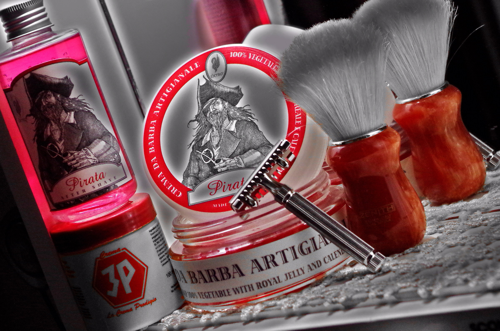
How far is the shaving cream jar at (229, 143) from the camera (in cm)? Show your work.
Edges: (210, 49), (276, 294)
Actual span across the line of sight ~ 12.4 cm
Span in pixels = sqrt((276 - 210)**2 + (294 - 49)**2) = 254 px
Focal length ~ 1140 px
Depth = focal length * actual span / span in pixels = 1140 * 12.4 / 254 = 55.7 cm
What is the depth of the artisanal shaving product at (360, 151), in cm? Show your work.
Edges: (327, 20), (382, 254)
Actual span across the line of sight ~ 11.1 cm
Span in pixels = sqrt((382 - 327)**2 + (254 - 20)**2) = 240 px
Depth = focal length * actual span / span in pixels = 1140 * 11.1 / 240 = 52.7 cm
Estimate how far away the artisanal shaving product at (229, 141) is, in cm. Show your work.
Edges: (210, 49), (275, 295)
Actual span across the line of sight ~ 12.5 cm
Span in pixels = sqrt((275 - 210)**2 + (295 - 49)**2) = 254 px
Depth = focal length * actual span / span in pixels = 1140 * 12.5 / 254 = 56.1 cm
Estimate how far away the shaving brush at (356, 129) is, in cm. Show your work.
Edges: (328, 20), (384, 255)
Actual span across the line of sight ~ 11.2 cm
Span in pixels = sqrt((384 - 328)**2 + (255 - 20)**2) = 242 px
Depth = focal length * actual span / span in pixels = 1140 * 11.2 / 242 = 52.8 cm
